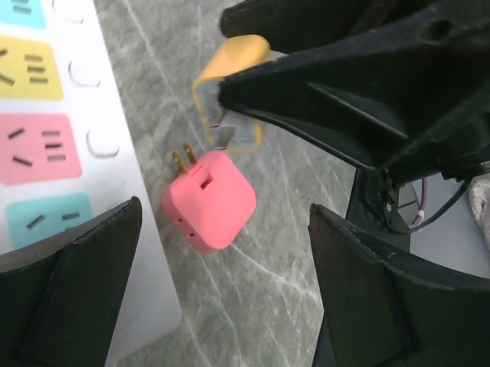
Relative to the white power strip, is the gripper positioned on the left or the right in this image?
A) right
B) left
A
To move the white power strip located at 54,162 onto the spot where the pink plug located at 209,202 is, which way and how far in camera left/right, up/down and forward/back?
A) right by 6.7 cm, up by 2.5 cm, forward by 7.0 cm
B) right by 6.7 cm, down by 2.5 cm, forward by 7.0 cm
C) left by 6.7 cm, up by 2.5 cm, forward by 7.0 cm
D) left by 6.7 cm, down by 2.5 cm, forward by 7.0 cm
B
